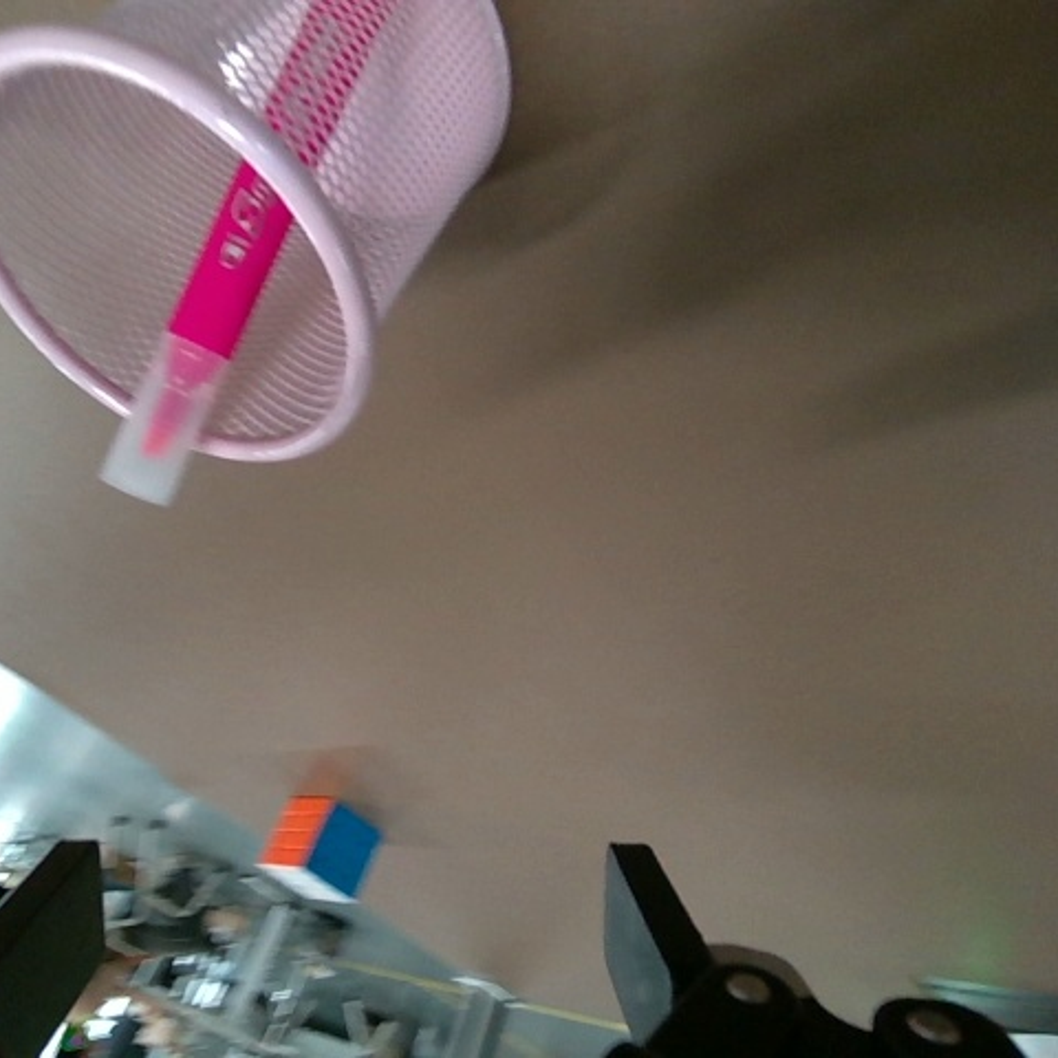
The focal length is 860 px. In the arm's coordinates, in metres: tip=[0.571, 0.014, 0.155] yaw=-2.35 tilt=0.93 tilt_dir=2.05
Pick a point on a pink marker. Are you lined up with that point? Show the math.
Pink marker: pixel (325, 60)
Going straight down, the gripper lands at: (580, 337)
Gap right in the picture ≈ -0.043 m
Gap up in the picture ≈ 0.099 m
Picture right, in the arm's axes = (cos(yaw), sin(yaw)) = (cos(-2.35), sin(-2.35)) = (-0.703, -0.711)
Picture up, in the arm's axes = (-sin(yaw), cos(yaw)) = (0.711, -0.703)
Move = gap right × picture right + gap up × picture up = -0.043 × (-0.703, -0.711) + 0.099 × (0.711, -0.703) = (0.101, -0.039) m
New position = tip + move = (0.571, 0.014) + (0.101, -0.039) = (0.672, -0.025) m
Distance to move = √(0.101² + (-0.039)²) = 0.108 m
Lined up (within 0.02 m)? 0.108 ≥ 0.02, so no
